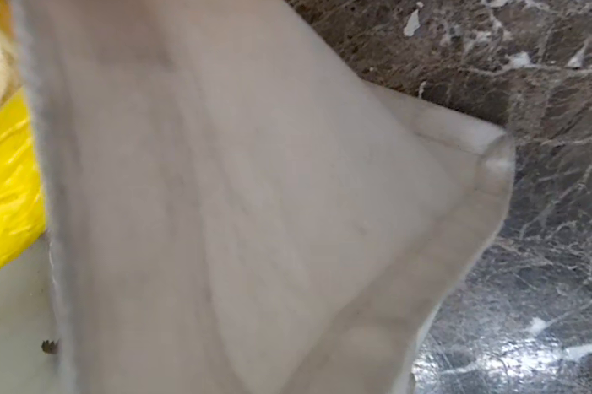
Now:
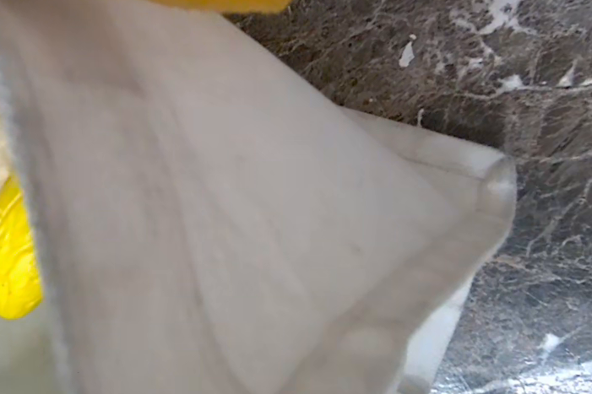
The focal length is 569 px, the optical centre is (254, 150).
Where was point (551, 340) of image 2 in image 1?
[537, 324]
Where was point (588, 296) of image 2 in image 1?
[578, 282]
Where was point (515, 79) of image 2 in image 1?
[523, 56]
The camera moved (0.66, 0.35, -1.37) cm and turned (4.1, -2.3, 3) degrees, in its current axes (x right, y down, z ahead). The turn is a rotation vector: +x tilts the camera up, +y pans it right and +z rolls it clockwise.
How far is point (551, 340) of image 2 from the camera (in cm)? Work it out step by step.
Match in image 1: (537, 324)
Lens distortion: small, but non-square pixels can throw off triangulation
Estimated depth ≈ 26.0 cm
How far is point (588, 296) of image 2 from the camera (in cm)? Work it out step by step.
Match in image 1: (578, 282)
Lens distortion: small, but non-square pixels can throw off triangulation
Estimated depth ≈ 25.6 cm
